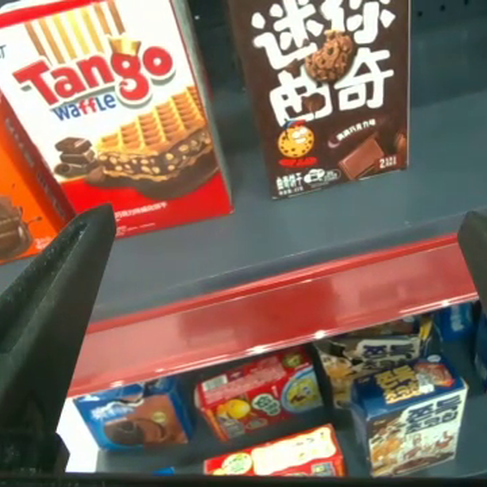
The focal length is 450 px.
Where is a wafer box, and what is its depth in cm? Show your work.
Position in the image: (91, 60)
Opposite edges: (28, 129), (202, 88)
Size in the image = √((202 - 28)² + (129 - 88)²) = 179 px
Physical size ≈ 9.0 cm
Distance = focal length · physical size / size in the image = 450 · 9.0 / 179 = 22.6 cm
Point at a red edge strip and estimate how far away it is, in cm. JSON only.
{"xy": [325, 299], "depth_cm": 23.9}
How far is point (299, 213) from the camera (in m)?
0.264
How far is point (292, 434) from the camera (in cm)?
49.4
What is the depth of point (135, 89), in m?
0.219
